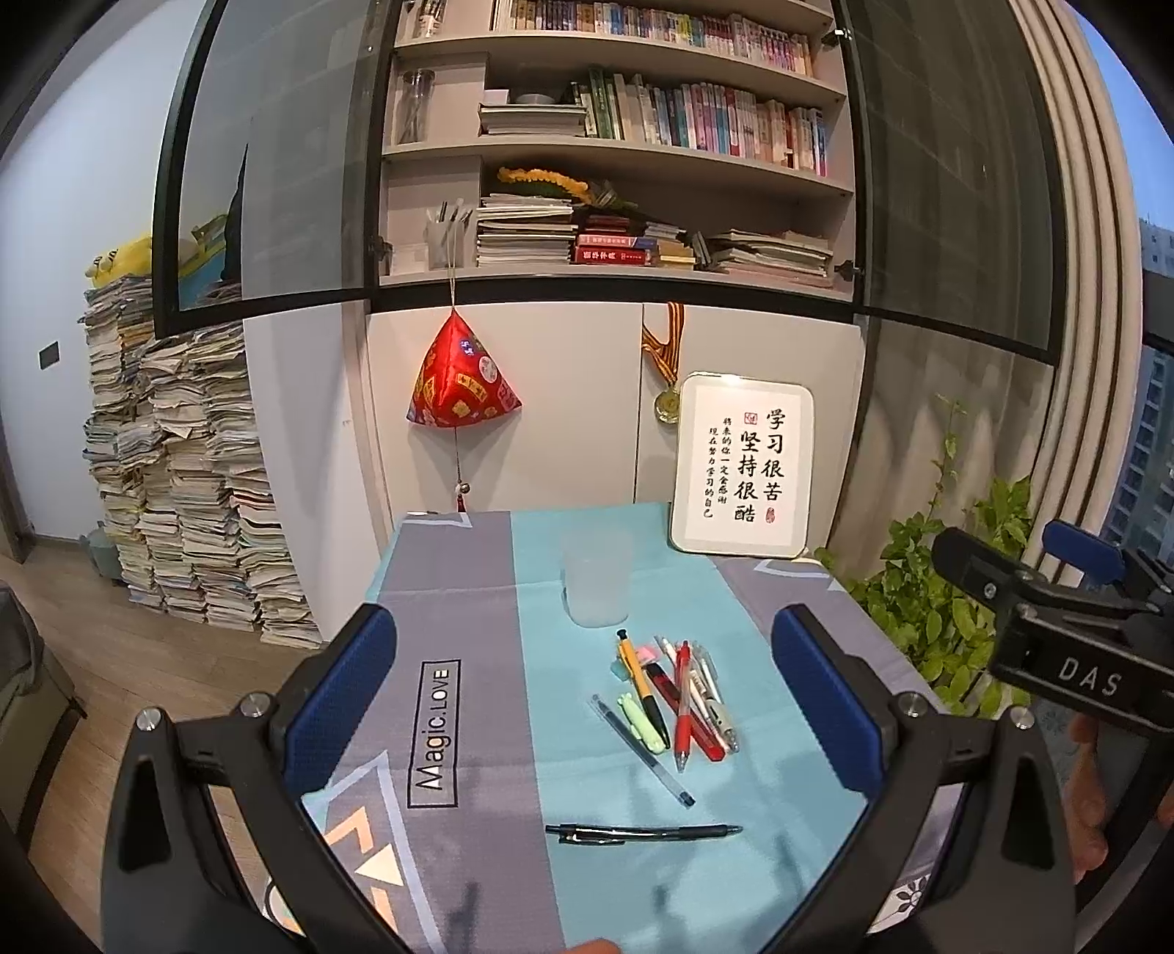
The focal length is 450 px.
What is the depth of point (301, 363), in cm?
67.7
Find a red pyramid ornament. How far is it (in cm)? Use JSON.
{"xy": [462, 389], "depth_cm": 66.6}
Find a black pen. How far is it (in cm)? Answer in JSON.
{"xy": [569, 833], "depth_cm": 24.1}
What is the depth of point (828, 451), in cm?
96.1
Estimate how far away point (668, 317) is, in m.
0.795
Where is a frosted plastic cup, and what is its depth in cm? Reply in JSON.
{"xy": [596, 558], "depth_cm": 42.0}
